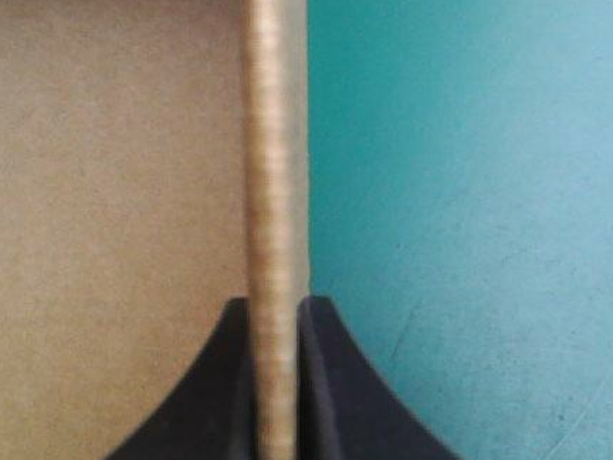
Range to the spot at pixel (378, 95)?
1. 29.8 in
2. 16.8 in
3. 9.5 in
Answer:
2
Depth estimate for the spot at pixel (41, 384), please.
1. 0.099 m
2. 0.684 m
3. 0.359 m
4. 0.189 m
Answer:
4
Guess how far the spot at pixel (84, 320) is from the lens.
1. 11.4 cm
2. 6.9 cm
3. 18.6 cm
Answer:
3
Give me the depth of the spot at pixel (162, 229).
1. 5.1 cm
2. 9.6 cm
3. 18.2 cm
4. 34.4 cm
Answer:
3
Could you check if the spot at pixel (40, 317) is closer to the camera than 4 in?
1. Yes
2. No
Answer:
2
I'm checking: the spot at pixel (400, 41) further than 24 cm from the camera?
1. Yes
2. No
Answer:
1
